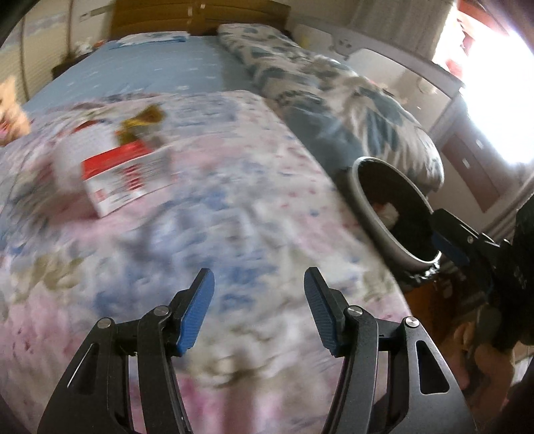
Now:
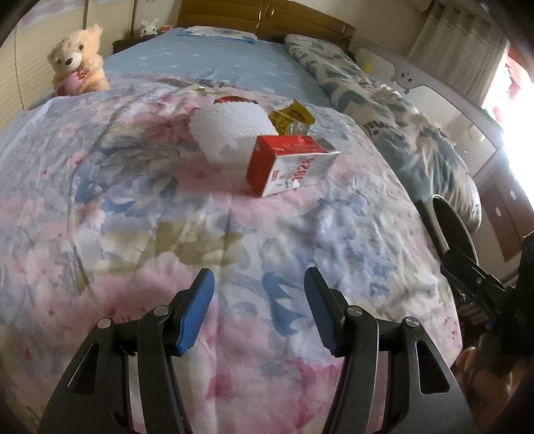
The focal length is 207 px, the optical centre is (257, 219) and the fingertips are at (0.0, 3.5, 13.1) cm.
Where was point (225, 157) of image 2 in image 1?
[74, 186]
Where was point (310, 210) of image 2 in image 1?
[149, 219]
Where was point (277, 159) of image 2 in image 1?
[89, 181]
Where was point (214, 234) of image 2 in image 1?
[65, 262]
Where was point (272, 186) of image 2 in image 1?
[106, 204]
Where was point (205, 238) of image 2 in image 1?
[60, 266]
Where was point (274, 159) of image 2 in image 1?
[87, 182]
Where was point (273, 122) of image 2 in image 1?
[121, 135]
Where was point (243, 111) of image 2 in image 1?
[83, 136]
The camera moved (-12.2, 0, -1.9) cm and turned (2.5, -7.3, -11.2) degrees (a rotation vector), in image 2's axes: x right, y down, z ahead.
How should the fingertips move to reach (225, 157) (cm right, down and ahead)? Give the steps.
Same point in image 1: (74, 186)
Lens distortion: too large to triangulate
Depth by eye: about 17.8 cm
Right of the camera: about -2.9 cm
Down from the camera: about -5.6 cm
From the fingertips = (right, down, depth) - fingertips = (-2.9, -5.6, 17.8) - (0.0, 3.5, 13.1) = (-2.9, -9.1, 4.7) cm
Would the fingertips close on that exact spot? no
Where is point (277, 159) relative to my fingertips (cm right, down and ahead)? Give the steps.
Same point in image 1: (89, 181)
Lens distortion: too large to triangulate
Depth by eye: about 15.5 cm
Right of the camera: about 1.6 cm
Down from the camera: about -4.7 cm
From the fingertips = (right, down, depth) - fingertips = (1.6, -4.7, 15.5) - (0.0, 3.5, 13.1) = (1.6, -8.2, 2.4) cm
Would the fingertips close on that exact spot? no
